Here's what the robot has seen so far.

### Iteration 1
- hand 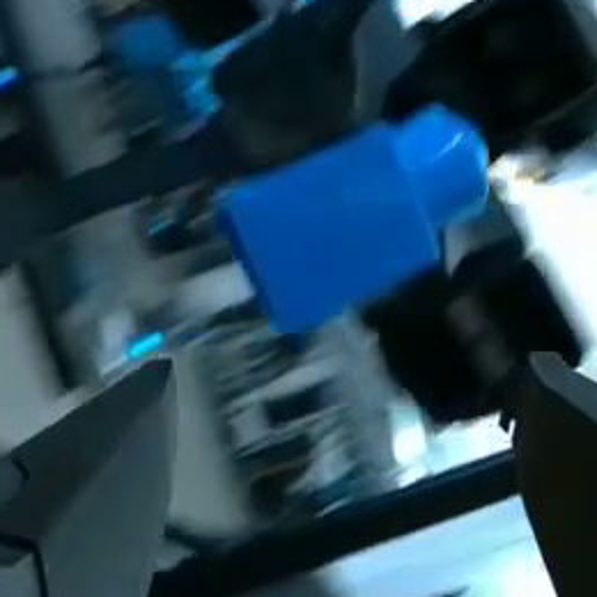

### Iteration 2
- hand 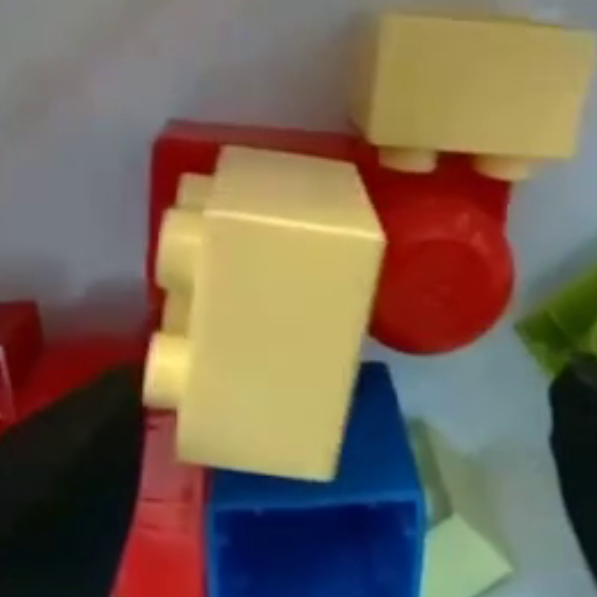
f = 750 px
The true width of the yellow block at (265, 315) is 2.6 cm.
